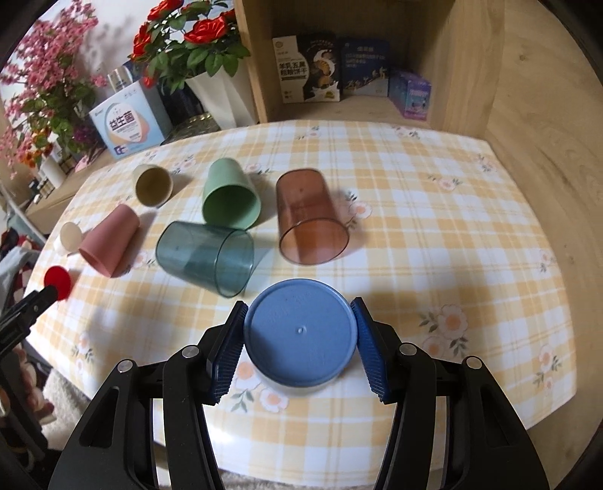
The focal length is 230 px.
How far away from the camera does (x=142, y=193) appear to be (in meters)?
0.321

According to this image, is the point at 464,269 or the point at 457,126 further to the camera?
the point at 457,126

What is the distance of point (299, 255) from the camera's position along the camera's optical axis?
0.786 ft

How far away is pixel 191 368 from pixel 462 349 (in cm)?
23.6

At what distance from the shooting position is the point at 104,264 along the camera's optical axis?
0.241 meters

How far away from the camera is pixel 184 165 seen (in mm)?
419

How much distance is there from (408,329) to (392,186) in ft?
0.684

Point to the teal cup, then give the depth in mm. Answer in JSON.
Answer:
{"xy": [205, 256], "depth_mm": 194}

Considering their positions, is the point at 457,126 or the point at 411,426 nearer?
the point at 411,426

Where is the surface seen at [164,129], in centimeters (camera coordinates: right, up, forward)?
(-42.0, 38.4, 57.7)

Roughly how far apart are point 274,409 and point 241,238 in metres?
0.169

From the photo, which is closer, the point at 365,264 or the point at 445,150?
the point at 365,264

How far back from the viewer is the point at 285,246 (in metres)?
0.223

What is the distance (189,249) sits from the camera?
0.669ft

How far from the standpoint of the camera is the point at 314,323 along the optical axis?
0.099 m

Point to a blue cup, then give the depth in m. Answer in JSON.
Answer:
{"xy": [299, 333], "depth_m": 0.096}

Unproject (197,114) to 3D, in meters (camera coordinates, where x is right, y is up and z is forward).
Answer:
(-0.353, 0.483, 0.668)

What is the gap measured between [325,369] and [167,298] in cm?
23.0

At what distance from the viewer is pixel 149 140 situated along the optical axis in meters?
0.578
